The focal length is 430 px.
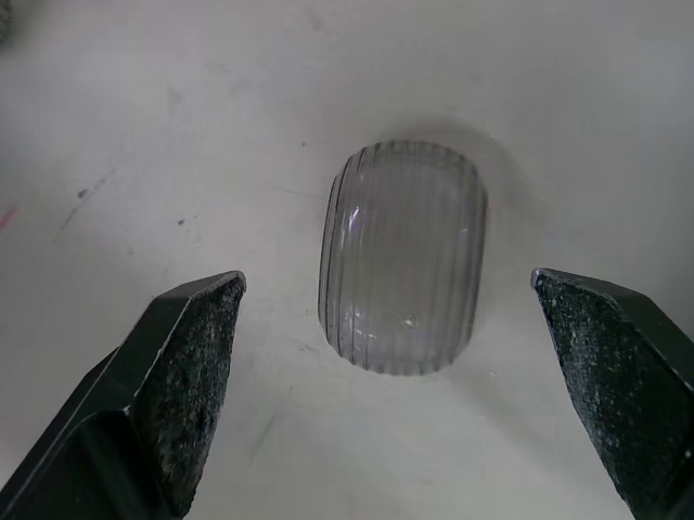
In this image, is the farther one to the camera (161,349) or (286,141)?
(286,141)

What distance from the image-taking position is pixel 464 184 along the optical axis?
11.3 cm

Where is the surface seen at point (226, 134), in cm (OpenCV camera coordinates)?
(-4.1, -4.3, 14.3)

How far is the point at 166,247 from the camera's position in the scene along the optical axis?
14.6 cm

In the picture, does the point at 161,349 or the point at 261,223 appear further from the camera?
the point at 261,223

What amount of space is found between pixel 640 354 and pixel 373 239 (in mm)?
64

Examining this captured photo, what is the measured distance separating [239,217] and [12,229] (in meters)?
0.09

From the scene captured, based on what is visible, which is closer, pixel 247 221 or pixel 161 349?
pixel 161 349

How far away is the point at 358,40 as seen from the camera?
139 millimetres

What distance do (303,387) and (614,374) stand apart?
93mm

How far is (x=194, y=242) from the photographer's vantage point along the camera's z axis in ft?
0.47

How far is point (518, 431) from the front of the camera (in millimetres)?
125

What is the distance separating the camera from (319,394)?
0.451 ft

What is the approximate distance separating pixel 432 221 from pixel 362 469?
0.275 feet

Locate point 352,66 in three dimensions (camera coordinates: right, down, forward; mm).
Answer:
(1, -64, 138)

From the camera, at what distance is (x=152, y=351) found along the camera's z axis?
0.06m

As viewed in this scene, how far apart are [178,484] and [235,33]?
13.8cm

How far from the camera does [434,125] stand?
0.13m

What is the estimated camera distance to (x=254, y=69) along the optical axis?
142 mm

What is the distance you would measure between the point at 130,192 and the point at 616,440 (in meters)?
0.15

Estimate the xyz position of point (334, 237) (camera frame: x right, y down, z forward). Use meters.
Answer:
(-0.004, -0.006, 0.117)
